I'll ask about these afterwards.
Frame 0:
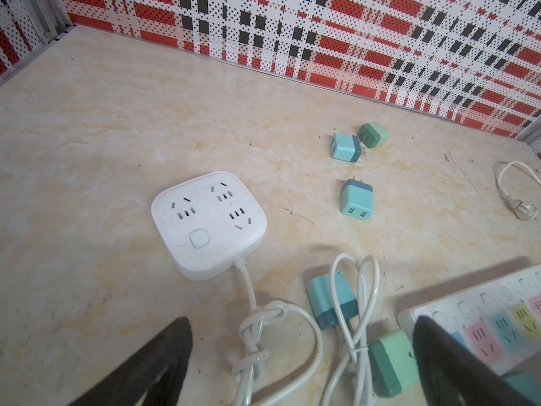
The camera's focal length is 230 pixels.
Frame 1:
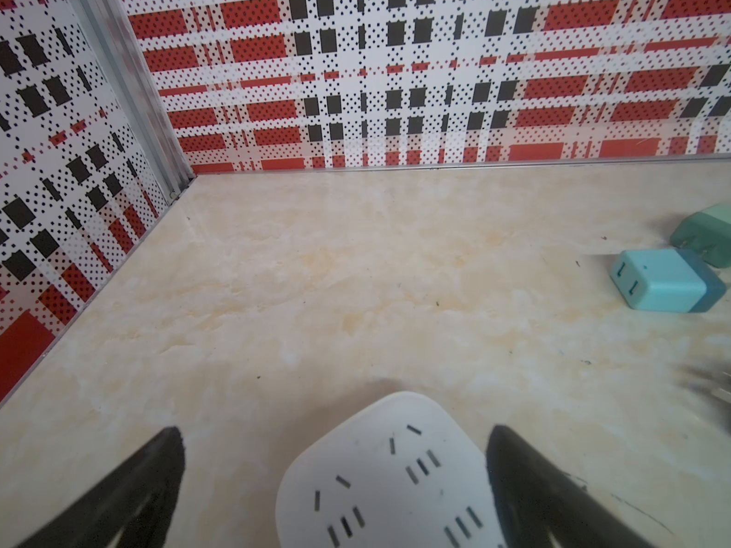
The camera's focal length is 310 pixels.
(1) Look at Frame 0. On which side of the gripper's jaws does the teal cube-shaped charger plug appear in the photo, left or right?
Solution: Right.
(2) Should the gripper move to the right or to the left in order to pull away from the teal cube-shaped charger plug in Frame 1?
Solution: Left.
